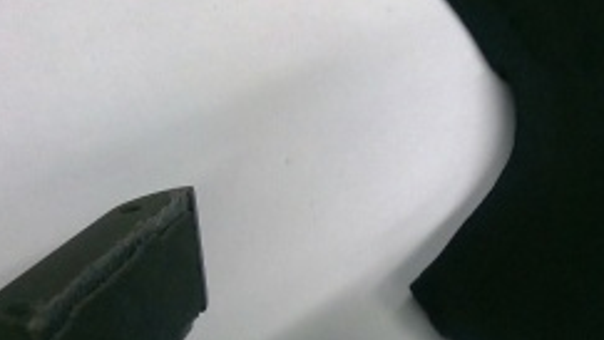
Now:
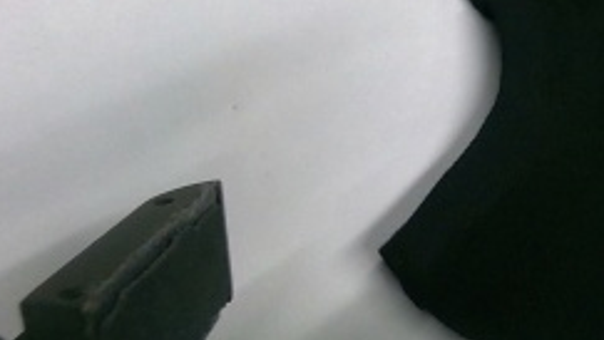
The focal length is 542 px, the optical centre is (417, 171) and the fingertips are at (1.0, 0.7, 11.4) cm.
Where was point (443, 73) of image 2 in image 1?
[462, 129]
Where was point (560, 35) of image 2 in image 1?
[568, 96]
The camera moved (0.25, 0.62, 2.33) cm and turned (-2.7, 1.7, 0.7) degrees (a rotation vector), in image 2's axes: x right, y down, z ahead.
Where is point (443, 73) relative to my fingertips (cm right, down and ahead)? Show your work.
Match in image 1: (462, 129)
Lens distortion: small
Without the rotation = (462, 129) rotated by (2.7, -1.7, -0.7) degrees = (445, 103)
Disparity in y = 103 - 73 = 30 px
Pixels from centre = 103 - 171 = -68 px
Depth = (focal length × move down - pixels from centre × move ahead) / disparity = (542 × 0.62 - (-68) × 2.33) / 30 = (336.04 - (-158.44)) / 30 = 494.48 / 30 = 16.5 cm
Right of the camera = (x - centre x) × depth / focal length = (443 - 417) × 16.5 / 542 = 0.8 cm
Down from the camera = (y - centre y) × depth / focal length = (73 - 171) × 16.5 / 542 = -3.0 cm
From the fingertips = (right, down, depth) - fingertips = (0.8, -3.0, 16.5) - (1.0, 0.7, 11.4) = (-0.2, -3.7, 5.1) cm
Would closing now pinch that exact spot? no
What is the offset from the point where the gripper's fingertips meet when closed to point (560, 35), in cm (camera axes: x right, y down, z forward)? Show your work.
Match in image 1: (568, 96)
Lens distortion: small
Without the rotation = (568, 96) rotated by (2.7, -1.7, -0.7) degrees = (551, 69)
Disparity in y = 69 - 35 = 34 px
Pixels from centre = 69 - 171 = -102 px
Depth = (focal length × move down - pixels from centre × move ahead) / disparity = (542 × 0.62 - (-102) × 2.33) / 34 = (336.04 - (-237.66)) / 34 = 573.7 / 34 = 16.9 cm
Right of the camera = (x - centre x) × depth / focal length = (560 - 417) × 16.9 / 542 = 4.5 cm
Down from the camera = (y - centre y) × depth / focal length = (35 - 171) × 16.9 / 542 = -4.2 cm
From the fingertips = (right, down, depth) - fingertips = (4.5, -4.2, 16.9) - (1.0, 0.7, 11.4) = (3.5, -4.9, 5.5) cm
Would closing now pinch that exact spot? no
